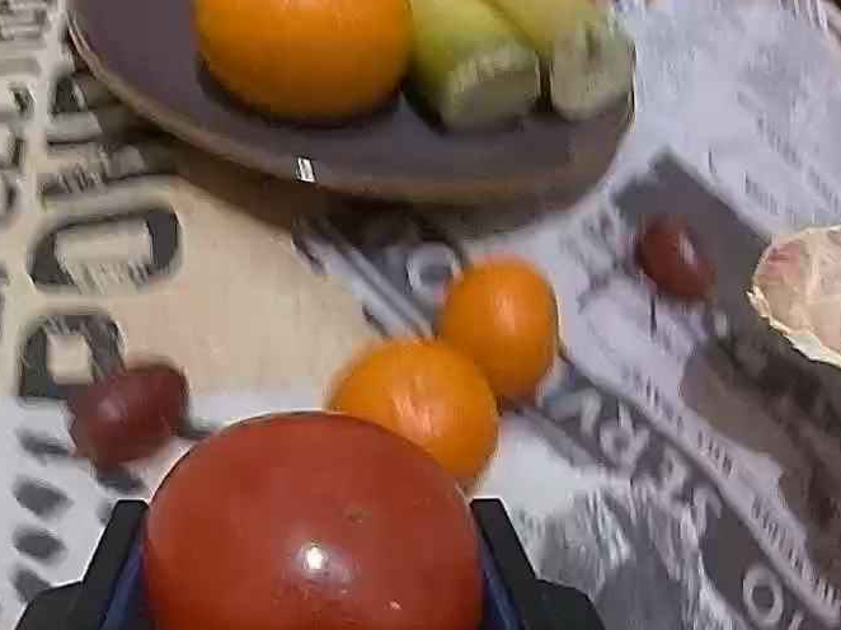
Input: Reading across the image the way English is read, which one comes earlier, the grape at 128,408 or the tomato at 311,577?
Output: the grape
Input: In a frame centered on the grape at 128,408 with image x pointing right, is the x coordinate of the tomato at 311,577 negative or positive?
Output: positive
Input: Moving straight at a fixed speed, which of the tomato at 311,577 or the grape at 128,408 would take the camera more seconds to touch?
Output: the grape
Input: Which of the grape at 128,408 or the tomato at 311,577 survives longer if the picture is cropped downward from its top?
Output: the tomato
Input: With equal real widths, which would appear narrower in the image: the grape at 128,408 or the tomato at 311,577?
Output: the grape
